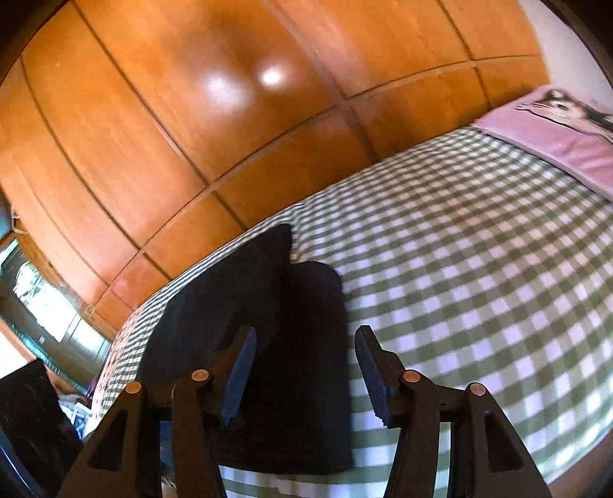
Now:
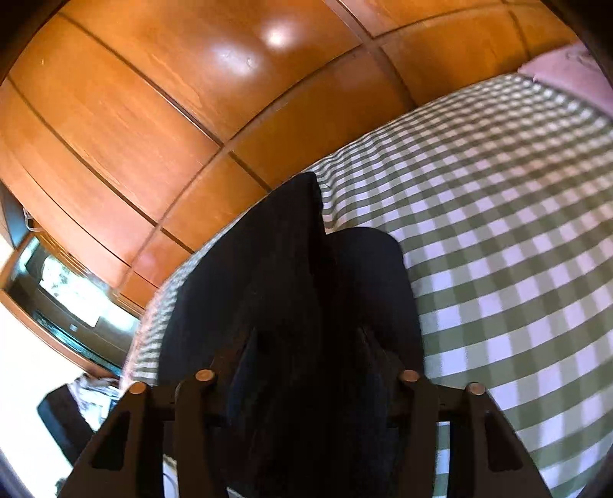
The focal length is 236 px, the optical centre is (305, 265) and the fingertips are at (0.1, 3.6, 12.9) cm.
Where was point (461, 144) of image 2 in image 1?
[404, 198]
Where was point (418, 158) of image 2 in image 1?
[368, 210]
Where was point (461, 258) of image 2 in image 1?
[385, 285]
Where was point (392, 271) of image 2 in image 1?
[333, 294]
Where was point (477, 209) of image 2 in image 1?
[403, 250]
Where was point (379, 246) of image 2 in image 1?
[326, 276]
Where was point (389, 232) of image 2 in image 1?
[335, 268]
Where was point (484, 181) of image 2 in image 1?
[413, 228]
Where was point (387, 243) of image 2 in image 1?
[331, 275]
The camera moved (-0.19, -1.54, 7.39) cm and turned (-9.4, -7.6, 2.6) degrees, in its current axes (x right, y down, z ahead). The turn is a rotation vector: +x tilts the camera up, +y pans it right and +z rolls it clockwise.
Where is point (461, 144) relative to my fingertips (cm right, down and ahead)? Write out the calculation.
In image 1: (404, 198)
Lens distortion: too large to triangulate
Estimated depth ≈ 20.7 cm
Right of the camera ≈ 18.5 cm
Down from the camera ≈ -14.3 cm
Offset = (right, down, depth) - fingertips = (18.5, -14.3, 20.7) - (0.1, 3.6, 12.9) = (18.4, -17.9, 7.8) cm
Between the fingers? no
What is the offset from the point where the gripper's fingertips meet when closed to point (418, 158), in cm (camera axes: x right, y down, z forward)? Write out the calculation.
In image 1: (368, 210)
Lens distortion: too large to triangulate
Estimated depth ≈ 24.1 cm
Right of the camera ≈ 13.8 cm
Down from the camera ≈ -12.9 cm
Offset = (right, down, depth) - fingertips = (13.8, -12.9, 24.1) - (0.1, 3.6, 12.9) = (13.7, -16.5, 11.2) cm
Between the fingers? no
